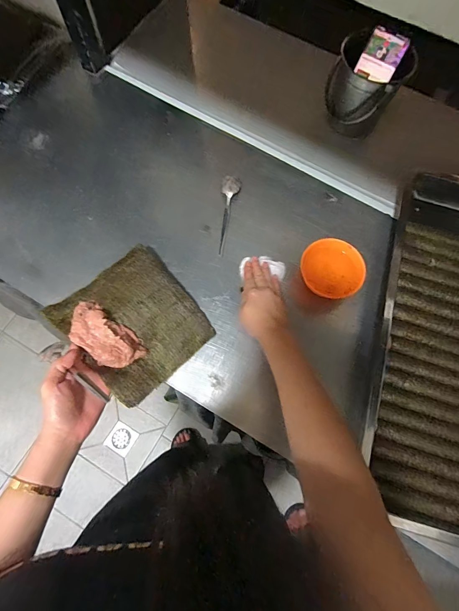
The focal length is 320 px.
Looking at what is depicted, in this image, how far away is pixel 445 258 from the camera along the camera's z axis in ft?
1.880

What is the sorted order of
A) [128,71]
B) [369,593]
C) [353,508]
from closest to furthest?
[369,593] → [353,508] → [128,71]

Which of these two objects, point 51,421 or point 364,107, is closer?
point 51,421

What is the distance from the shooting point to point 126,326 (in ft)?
1.579

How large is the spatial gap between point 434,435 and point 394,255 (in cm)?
28.5

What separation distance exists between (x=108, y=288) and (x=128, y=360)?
0.121m

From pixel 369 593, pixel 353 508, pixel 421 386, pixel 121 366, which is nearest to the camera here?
pixel 369 593

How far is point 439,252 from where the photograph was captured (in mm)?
575

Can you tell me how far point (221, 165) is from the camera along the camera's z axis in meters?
0.628

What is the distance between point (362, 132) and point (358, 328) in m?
0.436

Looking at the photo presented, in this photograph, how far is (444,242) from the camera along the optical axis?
1.931ft

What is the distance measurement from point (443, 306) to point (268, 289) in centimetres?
30.3

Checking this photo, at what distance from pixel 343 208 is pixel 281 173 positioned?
141 millimetres

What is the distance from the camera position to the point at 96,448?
1235mm

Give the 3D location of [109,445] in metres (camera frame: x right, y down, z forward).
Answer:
(-0.460, 0.539, 1.245)

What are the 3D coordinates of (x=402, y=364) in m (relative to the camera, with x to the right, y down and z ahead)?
(0.274, 0.093, 0.514)

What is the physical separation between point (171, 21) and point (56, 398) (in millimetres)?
832

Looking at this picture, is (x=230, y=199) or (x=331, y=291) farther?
(x=230, y=199)

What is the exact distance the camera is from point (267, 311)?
0.502 metres

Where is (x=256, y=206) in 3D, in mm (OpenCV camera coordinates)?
(52, -192, 631)

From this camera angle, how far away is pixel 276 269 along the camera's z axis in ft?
1.874

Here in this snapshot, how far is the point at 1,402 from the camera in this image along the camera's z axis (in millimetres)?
1269
